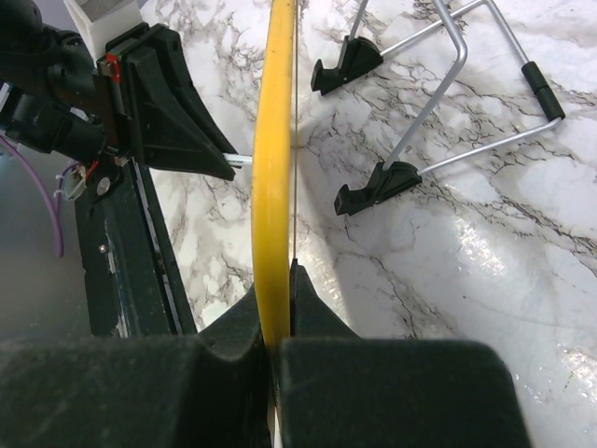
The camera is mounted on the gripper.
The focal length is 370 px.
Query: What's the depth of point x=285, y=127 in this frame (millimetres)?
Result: 71 millimetres
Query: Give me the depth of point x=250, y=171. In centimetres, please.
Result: 40.8 centimetres
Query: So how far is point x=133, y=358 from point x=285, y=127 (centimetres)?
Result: 5.0 centimetres
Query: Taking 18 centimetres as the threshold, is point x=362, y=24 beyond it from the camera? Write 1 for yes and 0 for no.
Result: 1
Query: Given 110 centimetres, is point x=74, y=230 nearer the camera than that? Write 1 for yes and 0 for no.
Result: 1
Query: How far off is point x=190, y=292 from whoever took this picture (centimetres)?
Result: 40.0 centimetres
